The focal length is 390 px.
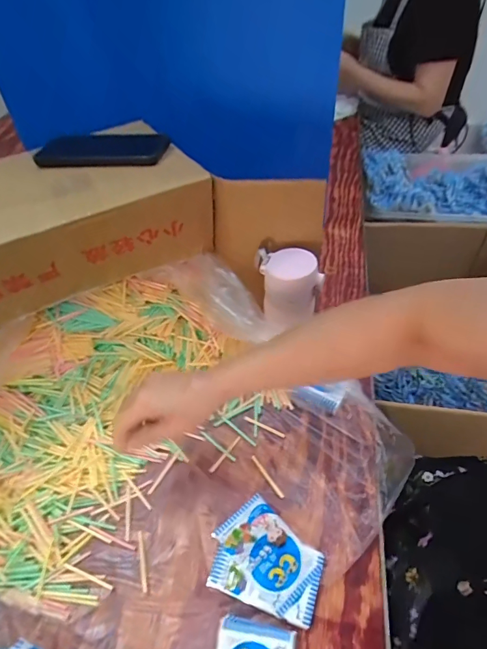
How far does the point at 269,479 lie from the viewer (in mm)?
486

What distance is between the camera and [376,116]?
4.575 ft

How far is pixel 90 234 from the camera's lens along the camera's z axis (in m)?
0.445

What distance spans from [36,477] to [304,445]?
340 millimetres

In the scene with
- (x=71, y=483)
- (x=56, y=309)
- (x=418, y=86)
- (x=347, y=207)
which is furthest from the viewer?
(x=418, y=86)

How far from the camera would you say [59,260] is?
45.6cm

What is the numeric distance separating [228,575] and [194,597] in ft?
0.136

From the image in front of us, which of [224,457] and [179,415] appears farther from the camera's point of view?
[224,457]

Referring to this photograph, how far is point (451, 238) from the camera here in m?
0.993

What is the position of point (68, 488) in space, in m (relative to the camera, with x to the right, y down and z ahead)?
(-0.217, 0.204, 0.483)

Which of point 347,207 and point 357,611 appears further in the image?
point 347,207

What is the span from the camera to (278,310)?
489 mm

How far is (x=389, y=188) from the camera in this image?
3.410 ft

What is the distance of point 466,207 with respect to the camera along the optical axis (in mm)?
1083

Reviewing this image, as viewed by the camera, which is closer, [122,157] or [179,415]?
[179,415]

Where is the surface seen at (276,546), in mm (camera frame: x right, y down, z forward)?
(36, 241, 422)

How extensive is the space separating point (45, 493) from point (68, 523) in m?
0.046

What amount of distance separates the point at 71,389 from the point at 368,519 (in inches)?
16.47

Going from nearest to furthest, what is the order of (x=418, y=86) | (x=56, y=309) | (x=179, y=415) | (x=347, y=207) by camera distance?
(x=179, y=415), (x=56, y=309), (x=347, y=207), (x=418, y=86)

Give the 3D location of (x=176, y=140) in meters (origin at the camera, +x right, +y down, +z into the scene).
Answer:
(-0.161, -0.446, 0.938)

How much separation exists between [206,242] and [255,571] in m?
0.409

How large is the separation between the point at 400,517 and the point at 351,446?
0.101m

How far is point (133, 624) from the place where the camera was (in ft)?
1.299
